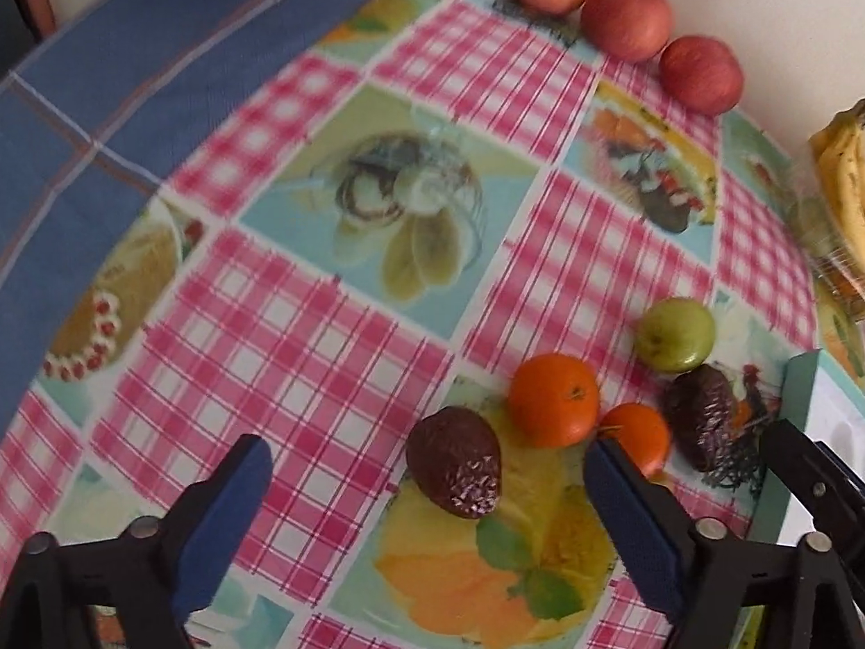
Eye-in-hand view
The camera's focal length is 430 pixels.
Which would survive longer if the image were gradually cropped from the right: the green fruit at (674, 335) or the larger dark brown fruit at (454, 461)?
Answer:
the larger dark brown fruit
To push the larger dark brown fruit at (454, 461) away from the green fruit at (674, 335), should I put my hand on the right or left side of the larger dark brown fruit at (454, 461), as seen from the camera?
Answer:
right
